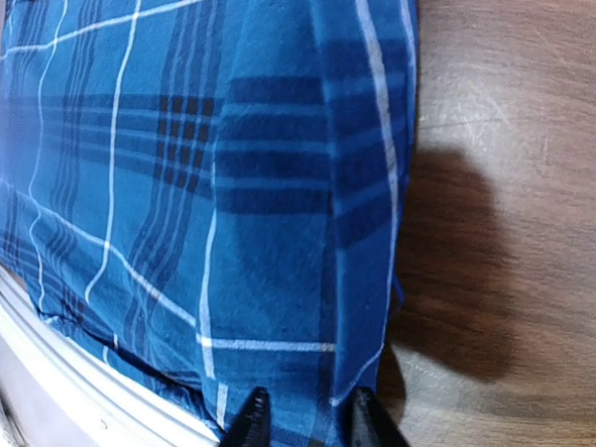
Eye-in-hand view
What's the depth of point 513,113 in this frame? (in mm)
86 mm from the camera.
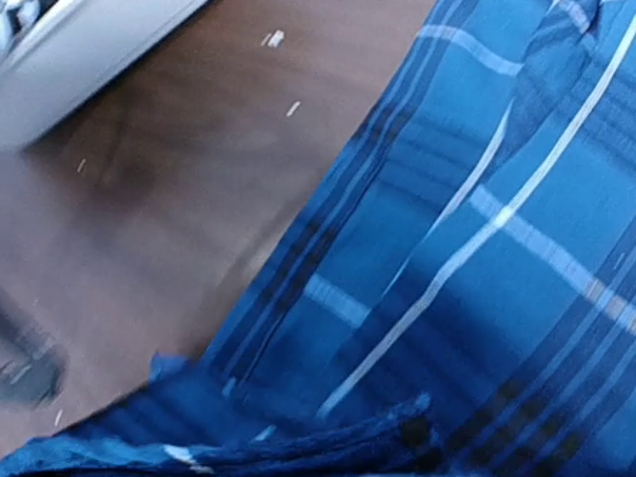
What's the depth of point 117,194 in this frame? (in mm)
254 mm from the camera.
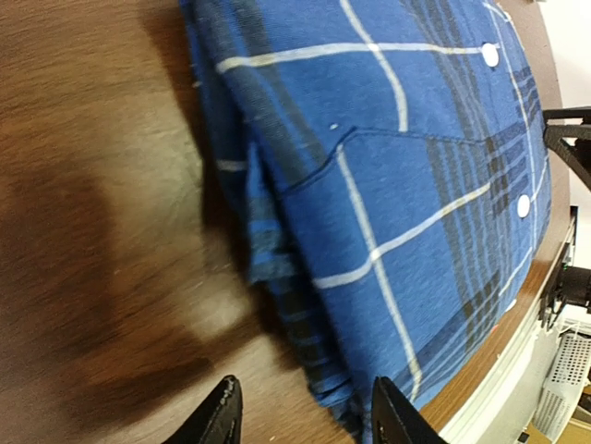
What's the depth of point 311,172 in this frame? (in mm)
80 mm from the camera.
